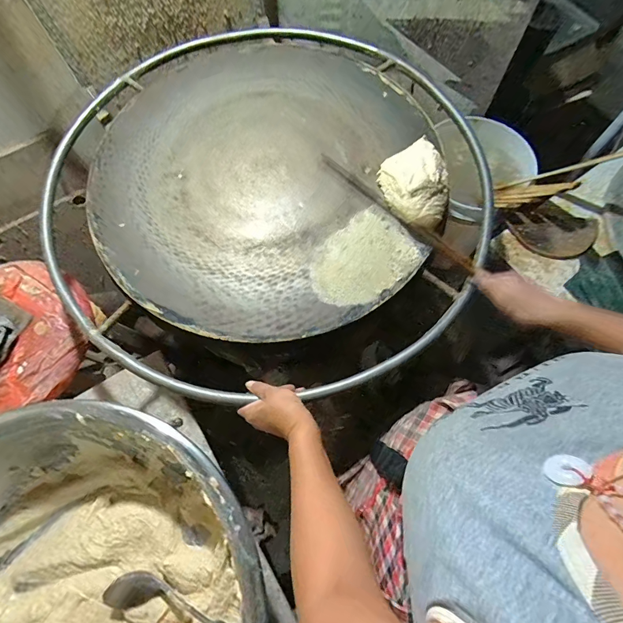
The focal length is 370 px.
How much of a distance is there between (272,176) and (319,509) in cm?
53.5

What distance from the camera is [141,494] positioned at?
66.8cm

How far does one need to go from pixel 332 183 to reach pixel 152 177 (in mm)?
326

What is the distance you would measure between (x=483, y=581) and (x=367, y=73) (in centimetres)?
84.3

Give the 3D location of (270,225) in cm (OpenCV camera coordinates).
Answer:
(-7.0, -14.6, 62.7)

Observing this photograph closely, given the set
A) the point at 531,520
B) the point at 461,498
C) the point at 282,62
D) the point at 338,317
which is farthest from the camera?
the point at 282,62

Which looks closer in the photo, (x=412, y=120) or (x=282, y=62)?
(x=412, y=120)

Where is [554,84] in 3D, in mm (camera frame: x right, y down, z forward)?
(820, -767, 1241)

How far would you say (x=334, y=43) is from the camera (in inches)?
33.32

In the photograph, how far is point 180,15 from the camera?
34.08 inches

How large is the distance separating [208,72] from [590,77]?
1.475 metres

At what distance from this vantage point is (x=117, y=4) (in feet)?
2.589

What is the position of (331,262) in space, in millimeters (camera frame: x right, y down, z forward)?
(33, -81, 602)

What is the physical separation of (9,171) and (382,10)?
1.011 metres

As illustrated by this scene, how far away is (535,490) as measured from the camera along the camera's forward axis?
0.221 meters

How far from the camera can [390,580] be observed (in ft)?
1.237

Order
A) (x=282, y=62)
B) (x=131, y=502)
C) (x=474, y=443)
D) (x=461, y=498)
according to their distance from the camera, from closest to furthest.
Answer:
(x=461, y=498) < (x=474, y=443) < (x=131, y=502) < (x=282, y=62)

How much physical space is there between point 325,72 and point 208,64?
10.10 inches

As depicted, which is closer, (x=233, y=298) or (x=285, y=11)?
(x=233, y=298)

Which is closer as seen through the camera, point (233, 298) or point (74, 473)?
point (233, 298)

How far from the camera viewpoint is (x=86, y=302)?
807 millimetres

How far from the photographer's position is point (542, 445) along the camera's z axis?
0.807 ft

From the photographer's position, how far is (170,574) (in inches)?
24.24
